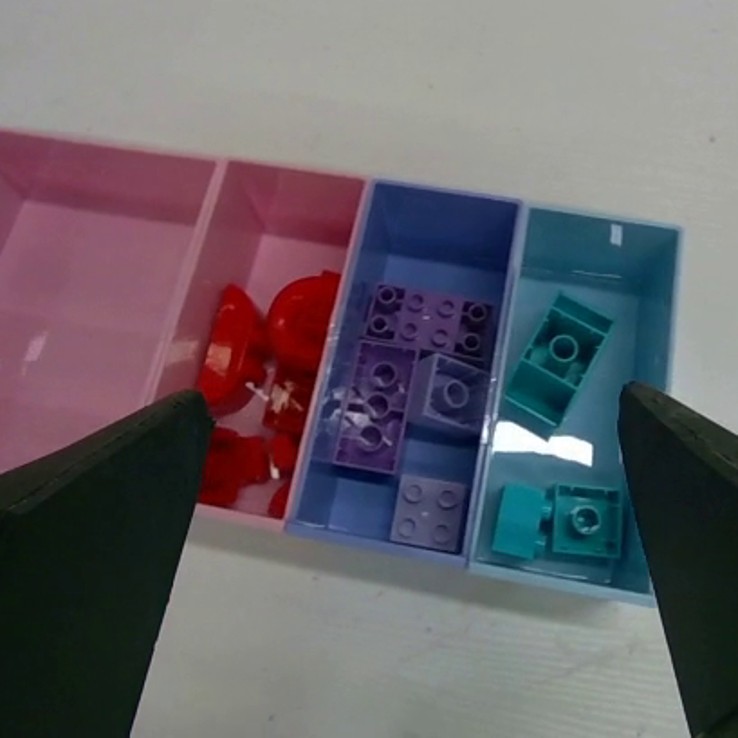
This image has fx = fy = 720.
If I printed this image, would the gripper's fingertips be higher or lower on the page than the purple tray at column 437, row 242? Lower
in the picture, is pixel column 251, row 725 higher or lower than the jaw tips Lower
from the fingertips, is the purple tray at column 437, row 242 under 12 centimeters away No
